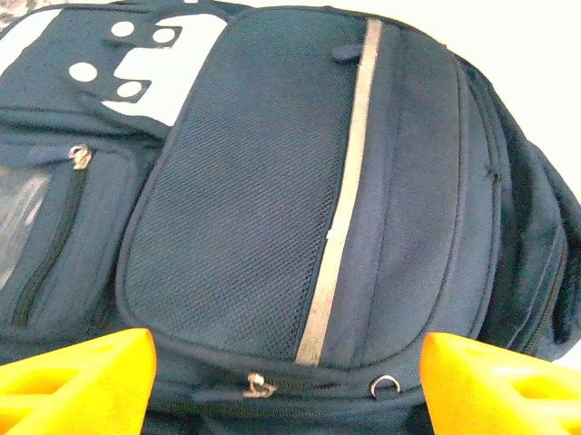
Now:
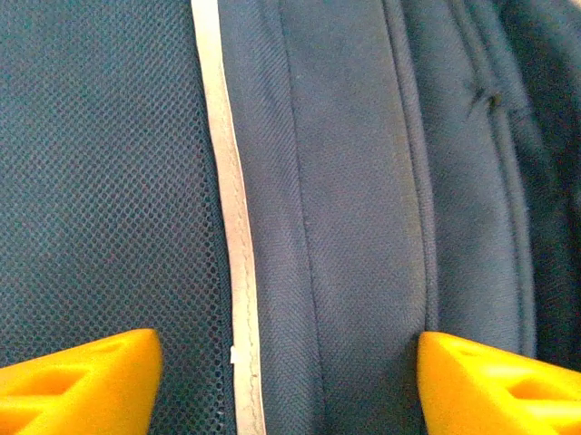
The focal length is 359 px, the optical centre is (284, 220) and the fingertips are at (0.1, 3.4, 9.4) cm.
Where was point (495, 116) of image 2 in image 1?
[496, 185]
